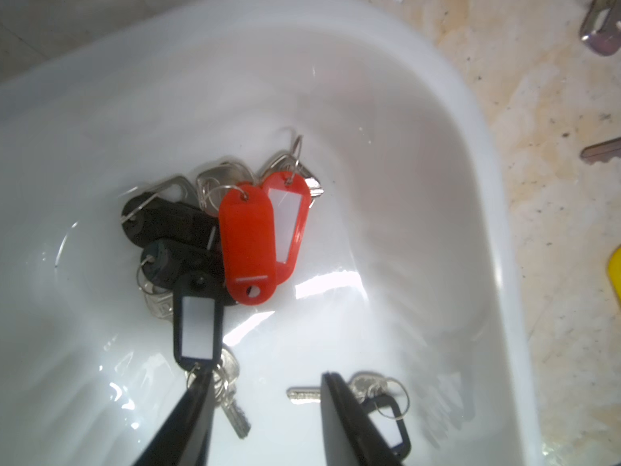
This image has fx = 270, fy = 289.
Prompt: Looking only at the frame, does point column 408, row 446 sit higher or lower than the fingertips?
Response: Lower

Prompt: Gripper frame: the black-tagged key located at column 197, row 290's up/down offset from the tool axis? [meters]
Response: 0.016 m up

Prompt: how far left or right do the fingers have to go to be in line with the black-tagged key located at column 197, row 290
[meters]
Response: 0.033 m left

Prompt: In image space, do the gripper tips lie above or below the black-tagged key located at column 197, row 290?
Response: Below

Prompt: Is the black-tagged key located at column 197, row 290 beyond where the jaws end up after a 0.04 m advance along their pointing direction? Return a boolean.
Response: False

